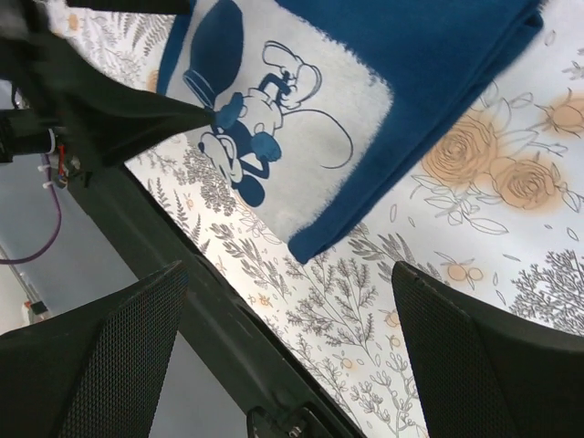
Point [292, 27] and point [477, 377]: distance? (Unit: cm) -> 23.1 centimetres
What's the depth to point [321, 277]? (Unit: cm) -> 29.7 centimetres
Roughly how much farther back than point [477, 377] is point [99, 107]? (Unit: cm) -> 7.8 centimetres
